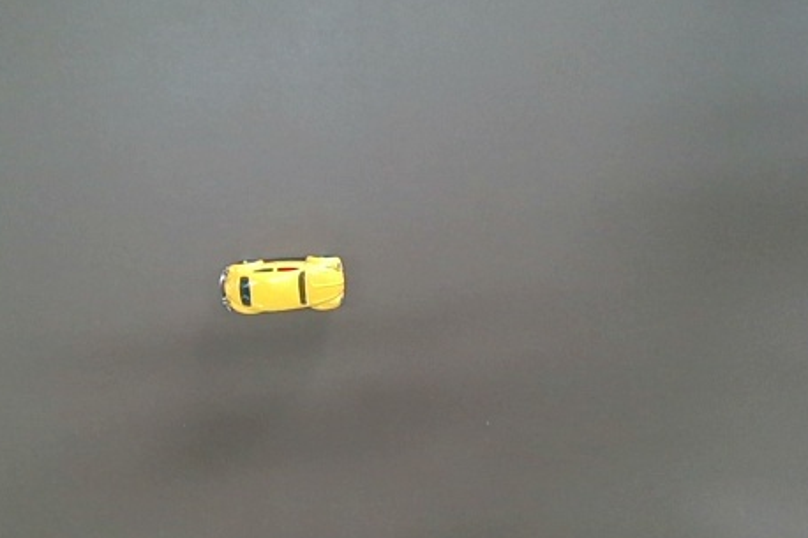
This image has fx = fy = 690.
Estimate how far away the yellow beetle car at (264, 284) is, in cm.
60.6
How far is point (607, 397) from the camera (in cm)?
65.4
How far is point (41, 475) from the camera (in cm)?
66.1
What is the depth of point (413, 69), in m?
0.585
